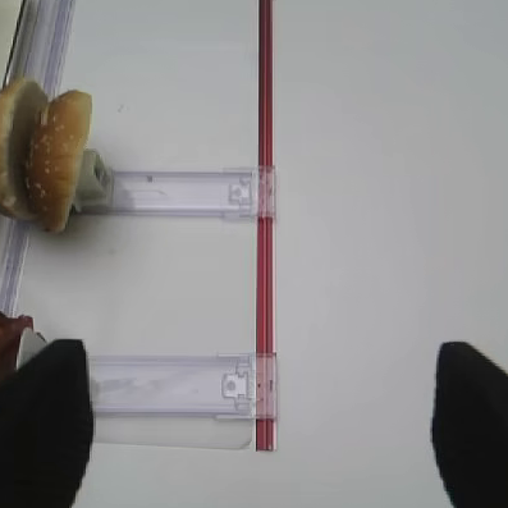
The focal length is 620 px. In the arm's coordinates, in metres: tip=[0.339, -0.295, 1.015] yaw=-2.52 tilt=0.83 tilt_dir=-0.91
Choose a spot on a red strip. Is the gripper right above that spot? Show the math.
Red strip: pixel (266, 440)
Where the gripper would land: (276, 479)
Error right in the image ≈ -0.006 m
Error up in the image ≈ 0.021 m
Image right, in the arm's axes = (cos(yaw), sin(yaw)) = (cos(-2.52), sin(-2.52)) = (-0.813, -0.582)
Image up, in the arm's axes = (-sin(yaw), cos(yaw)) = (0.582, -0.813)
Move = error right × image right + error up × image up = -0.006 × (-0.813, -0.582) + 0.021 × (0.582, -0.813) = (0.017, -0.014) m
New position = tip + move = (0.339, -0.295) + (0.017, -0.014) = (0.356, -0.309) m
Length of the move = √(0.017² + (-0.014)²) = 0.022 m
Lined up (within 0.02 m)? 0.022 ≥ 0.02, so no
